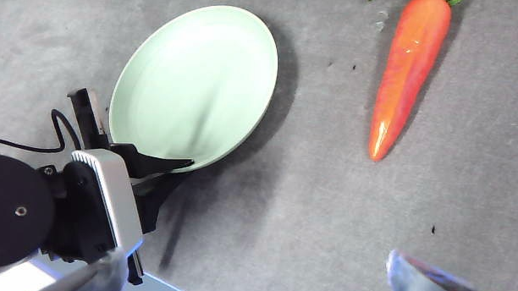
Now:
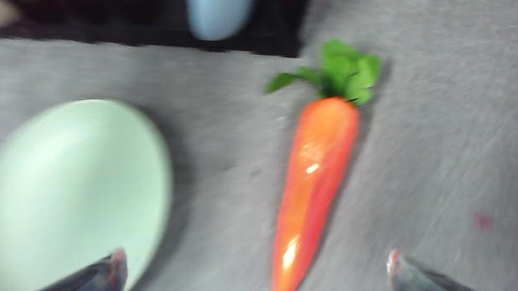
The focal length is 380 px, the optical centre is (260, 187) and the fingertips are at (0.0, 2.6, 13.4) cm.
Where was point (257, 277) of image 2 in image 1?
[353, 145]
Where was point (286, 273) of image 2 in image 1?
[382, 135]
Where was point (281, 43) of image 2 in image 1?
out of view
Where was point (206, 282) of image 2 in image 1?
[310, 150]
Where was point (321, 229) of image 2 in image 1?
[412, 106]
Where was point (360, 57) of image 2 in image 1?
out of view
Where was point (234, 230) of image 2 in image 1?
[334, 112]
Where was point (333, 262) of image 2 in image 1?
[421, 132]
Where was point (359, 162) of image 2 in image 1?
[448, 56]
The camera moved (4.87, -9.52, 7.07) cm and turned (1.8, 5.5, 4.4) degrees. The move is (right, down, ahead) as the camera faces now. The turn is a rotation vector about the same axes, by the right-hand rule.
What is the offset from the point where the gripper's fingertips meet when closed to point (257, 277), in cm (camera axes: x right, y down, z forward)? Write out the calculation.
Match in image 1: (353, 145)
Lens distortion: small
Corrected for the turn = (353, 145) rotated by (-1.8, -5.5, -4.4) degrees = (312, 152)
Disparity in y = 152 - 277 = -125 px
Pixels from centre = 152 - 187 = -35 px
Depth = (focal length * move down - pixels from centre * move ahead) / disparity = (380 * (-9.52) - (-35) * 7.07) / (-125) = (-3617.6 - (-247.45)) / (-125) = -3370.15 / (-125) = 27.0 cm
Right of the camera = (x - centre x) * depth / focal length = (257 - 260) * 27.0 / 380 = -0.2 cm
Down from the camera = (y - centre y) * depth / focal length = (277 - 187) * 27.0 / 380 = 6.4 cm
Offset = (right, down, depth) - fingertips = (-0.2, 6.4, 27.0) - (0.0, 2.6, 13.4) = (-0.2, 3.8, 13.6) cm
Would the fingertips close on that exact spot? no
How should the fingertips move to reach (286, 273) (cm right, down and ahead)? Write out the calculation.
Match in image 1: (382, 135)
Lens distortion: small
Corrected for the turn = (382, 135) rotated by (-1.8, -5.5, -4.4) degrees = (339, 141)
Disparity in y = 141 - 273 = -132 px
Pixels from centre = 141 - 187 = -46 px
Depth = (focal length * move down - pixels from centre * move ahead) / disparity = (380 * (-9.52) - (-46) * 7.07) / (-132) = (-3617.6 - (-325.22)) / (-132) = -3292.38 / (-132) = 24.9 cm
Right of the camera = (x - centre x) * depth / focal length = (286 - 260) * 24.9 / 380 = 1.7 cm
Down from the camera = (y - centre y) * depth / focal length = (273 - 187) * 24.9 / 380 = 5.6 cm
Offset = (right, down, depth) - fingertips = (1.7, 5.6, 24.9) - (0.0, 2.6, 13.4) = (1.7, 3.0, 11.5) cm
Would the fingertips close on that exact spot? no
